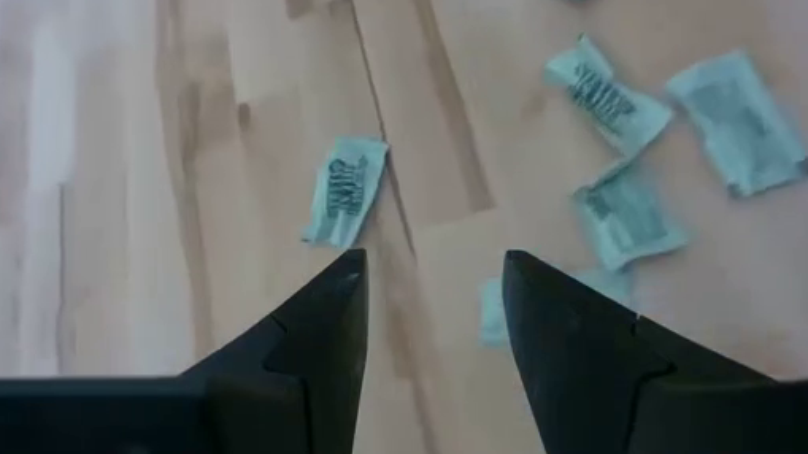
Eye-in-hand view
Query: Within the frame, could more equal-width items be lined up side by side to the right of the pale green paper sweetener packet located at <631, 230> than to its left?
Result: no
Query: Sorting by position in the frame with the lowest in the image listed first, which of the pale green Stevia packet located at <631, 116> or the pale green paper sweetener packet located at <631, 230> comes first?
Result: the pale green paper sweetener packet
